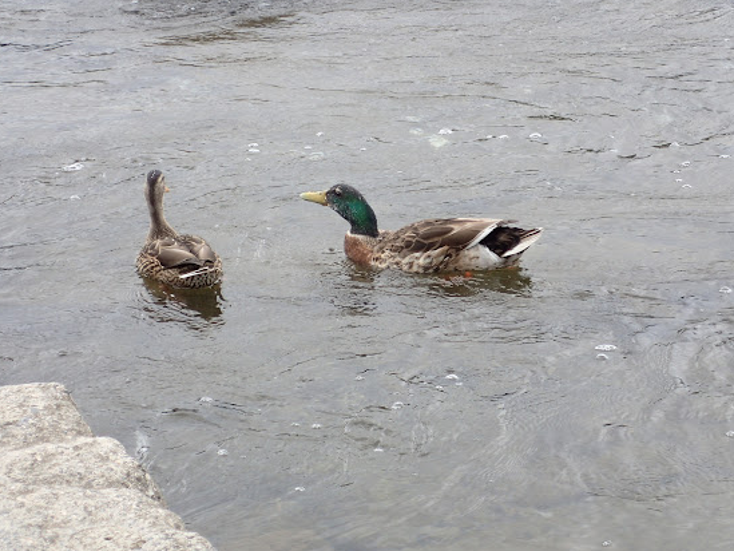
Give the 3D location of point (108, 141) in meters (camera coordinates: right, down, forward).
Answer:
(-2.23, -1.16, 10.12)

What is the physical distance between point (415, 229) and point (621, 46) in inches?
194

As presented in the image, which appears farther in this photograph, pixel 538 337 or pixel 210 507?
pixel 538 337

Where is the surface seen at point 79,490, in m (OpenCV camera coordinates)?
(-1.01, 0.76, 4.13)

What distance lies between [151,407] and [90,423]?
1.11 ft

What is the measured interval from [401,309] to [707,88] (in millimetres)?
4688

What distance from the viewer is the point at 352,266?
8.20 m

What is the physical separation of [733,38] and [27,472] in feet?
31.6

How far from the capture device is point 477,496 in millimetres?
5197

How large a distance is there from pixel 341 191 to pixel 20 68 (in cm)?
541

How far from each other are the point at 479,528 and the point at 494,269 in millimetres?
3279

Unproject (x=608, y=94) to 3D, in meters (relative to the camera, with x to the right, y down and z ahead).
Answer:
(2.20, -1.65, 10.69)

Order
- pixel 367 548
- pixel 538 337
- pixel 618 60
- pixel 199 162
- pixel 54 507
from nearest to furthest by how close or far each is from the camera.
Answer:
pixel 54 507 < pixel 367 548 < pixel 538 337 < pixel 199 162 < pixel 618 60

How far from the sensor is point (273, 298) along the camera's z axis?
7524 mm

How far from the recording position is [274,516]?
5075 mm

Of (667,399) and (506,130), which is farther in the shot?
(506,130)

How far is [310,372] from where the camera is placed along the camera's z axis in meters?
6.47

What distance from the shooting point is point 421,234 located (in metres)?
7.94

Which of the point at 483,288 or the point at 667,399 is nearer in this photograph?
the point at 667,399

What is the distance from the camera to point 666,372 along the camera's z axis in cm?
630

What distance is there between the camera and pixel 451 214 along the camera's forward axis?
8.73 metres

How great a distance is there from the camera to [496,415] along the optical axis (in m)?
5.94

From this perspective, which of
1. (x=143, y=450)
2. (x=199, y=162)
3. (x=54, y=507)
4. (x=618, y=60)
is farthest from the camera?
(x=618, y=60)
